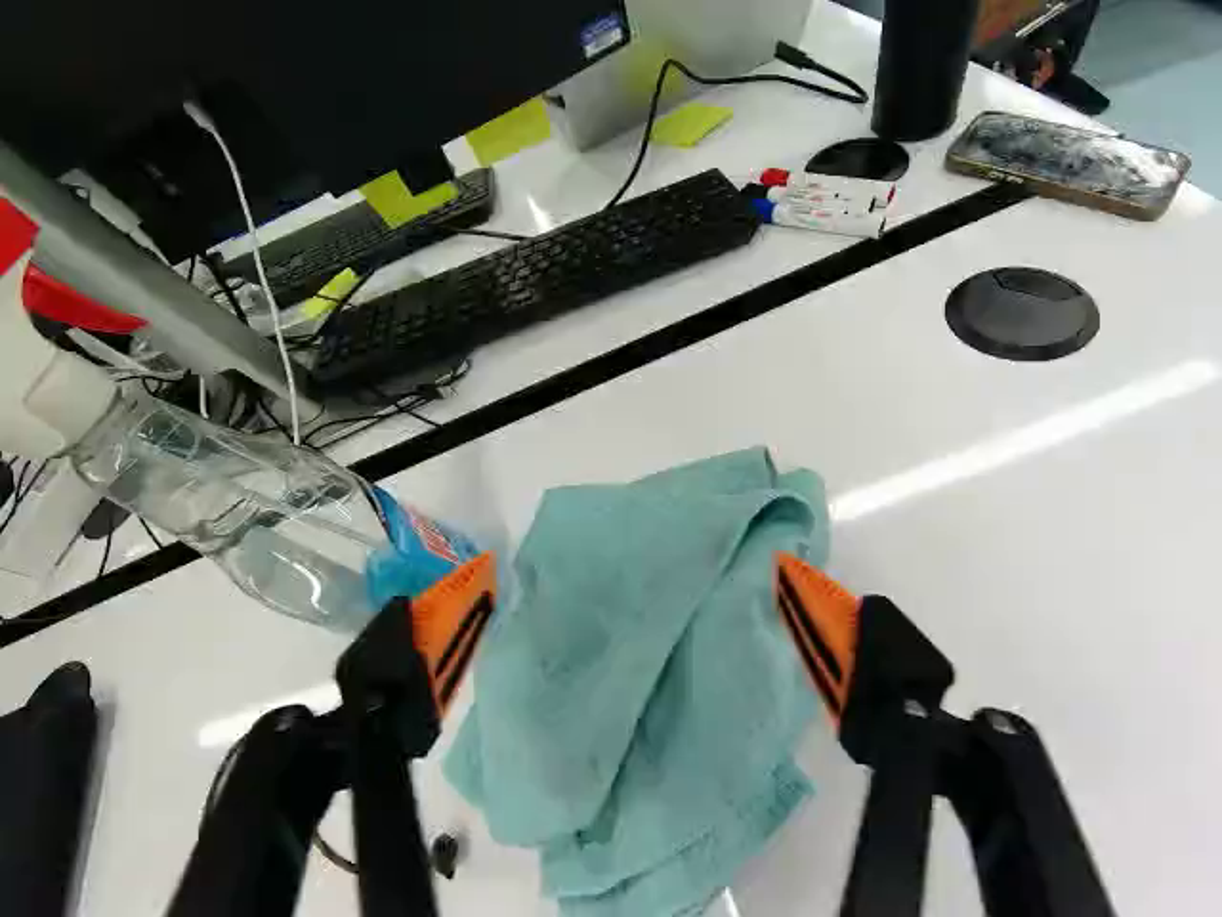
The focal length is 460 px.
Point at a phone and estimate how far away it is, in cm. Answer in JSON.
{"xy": [1070, 165], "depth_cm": 34.8}
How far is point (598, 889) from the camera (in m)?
0.190
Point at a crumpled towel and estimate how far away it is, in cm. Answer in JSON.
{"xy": [650, 669], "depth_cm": 21.3}
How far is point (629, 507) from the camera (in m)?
0.289
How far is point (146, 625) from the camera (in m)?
0.385
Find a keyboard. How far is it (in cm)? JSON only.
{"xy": [543, 266], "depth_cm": 42.9}
